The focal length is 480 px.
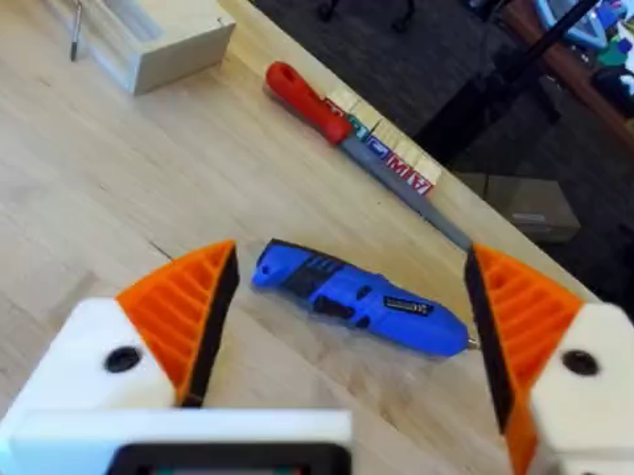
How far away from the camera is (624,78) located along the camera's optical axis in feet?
3.699

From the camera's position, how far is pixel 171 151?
0.426 metres

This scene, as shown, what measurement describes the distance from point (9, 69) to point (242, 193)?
20.6 centimetres

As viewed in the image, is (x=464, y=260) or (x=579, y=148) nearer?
(x=464, y=260)

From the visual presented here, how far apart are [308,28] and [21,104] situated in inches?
75.05

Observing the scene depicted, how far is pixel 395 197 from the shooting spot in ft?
1.720

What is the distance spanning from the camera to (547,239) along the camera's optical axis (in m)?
2.113

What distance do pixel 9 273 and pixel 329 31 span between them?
2.079 metres

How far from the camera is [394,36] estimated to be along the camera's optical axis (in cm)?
238.2

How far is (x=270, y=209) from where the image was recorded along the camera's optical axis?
0.444 meters

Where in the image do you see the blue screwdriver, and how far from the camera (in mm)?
[362,302], 395 mm

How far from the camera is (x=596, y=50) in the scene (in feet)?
4.088

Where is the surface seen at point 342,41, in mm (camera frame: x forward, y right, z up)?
(2166, 117, 887)

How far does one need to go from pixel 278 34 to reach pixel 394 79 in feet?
5.790

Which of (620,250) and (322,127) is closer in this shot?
(322,127)

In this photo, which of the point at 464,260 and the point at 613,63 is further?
the point at 613,63

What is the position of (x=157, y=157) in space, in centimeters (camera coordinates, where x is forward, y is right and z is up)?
(41.7, -13.5, 6.8)

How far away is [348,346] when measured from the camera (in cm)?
41.4
